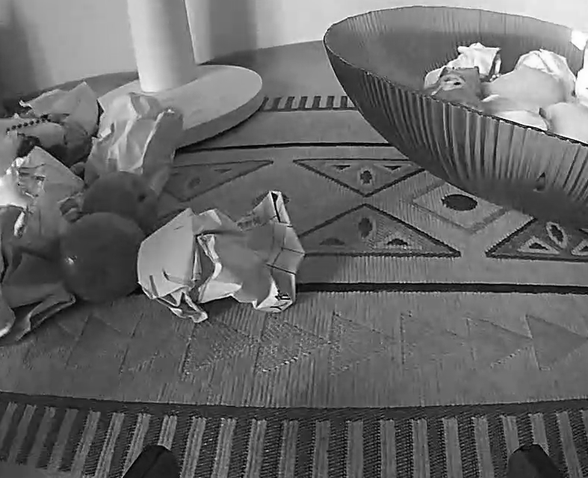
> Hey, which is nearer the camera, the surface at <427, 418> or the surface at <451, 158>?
the surface at <427, 418>
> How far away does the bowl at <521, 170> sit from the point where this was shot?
roughly 16.0 centimetres
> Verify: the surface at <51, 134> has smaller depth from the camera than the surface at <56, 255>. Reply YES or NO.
NO
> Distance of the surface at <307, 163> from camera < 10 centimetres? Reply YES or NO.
NO
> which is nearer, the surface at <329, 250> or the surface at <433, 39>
the surface at <329, 250>
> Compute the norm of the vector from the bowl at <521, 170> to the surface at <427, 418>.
roughly 9.9 centimetres
